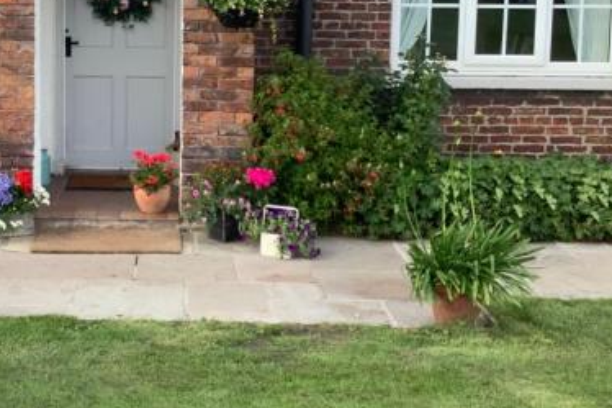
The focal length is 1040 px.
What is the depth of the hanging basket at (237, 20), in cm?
799.0
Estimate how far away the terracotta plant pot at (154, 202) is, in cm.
860.9
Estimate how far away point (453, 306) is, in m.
5.99
